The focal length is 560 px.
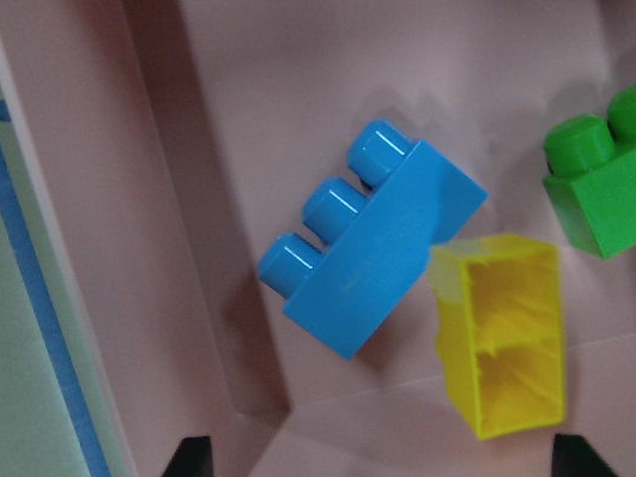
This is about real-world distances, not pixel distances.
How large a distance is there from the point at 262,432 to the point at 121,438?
104 mm

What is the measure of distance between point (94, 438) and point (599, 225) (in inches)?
10.53

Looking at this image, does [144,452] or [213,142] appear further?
[213,142]

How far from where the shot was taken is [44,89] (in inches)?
6.92

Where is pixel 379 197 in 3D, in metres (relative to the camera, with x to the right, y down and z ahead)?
(0.026, -0.017, 0.232)

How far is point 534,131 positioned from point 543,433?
0.136m

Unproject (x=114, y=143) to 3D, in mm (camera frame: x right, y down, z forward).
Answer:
(-78, -37, 217)

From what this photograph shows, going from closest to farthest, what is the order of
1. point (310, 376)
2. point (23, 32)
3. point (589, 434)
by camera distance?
1. point (23, 32)
2. point (589, 434)
3. point (310, 376)

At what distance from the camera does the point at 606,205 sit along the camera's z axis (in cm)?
23.2

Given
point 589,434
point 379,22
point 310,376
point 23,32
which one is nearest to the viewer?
point 23,32

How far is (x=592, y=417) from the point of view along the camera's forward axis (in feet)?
0.733

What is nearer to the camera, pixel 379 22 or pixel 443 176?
pixel 443 176

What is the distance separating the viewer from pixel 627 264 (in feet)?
0.886

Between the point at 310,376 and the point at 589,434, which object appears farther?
the point at 310,376

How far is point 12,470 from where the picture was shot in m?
0.296

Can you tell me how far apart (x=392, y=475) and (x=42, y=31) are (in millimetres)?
203

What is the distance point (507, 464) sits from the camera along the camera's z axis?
21.0cm

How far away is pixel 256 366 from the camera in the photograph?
28.1 cm

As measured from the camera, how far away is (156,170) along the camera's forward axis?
0.829 ft

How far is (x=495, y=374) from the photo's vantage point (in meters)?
0.220

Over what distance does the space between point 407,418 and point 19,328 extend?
0.196 metres

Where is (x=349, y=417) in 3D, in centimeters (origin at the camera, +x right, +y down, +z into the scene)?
(1.5, 8.7, 27.0)

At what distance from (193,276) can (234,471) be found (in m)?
0.091
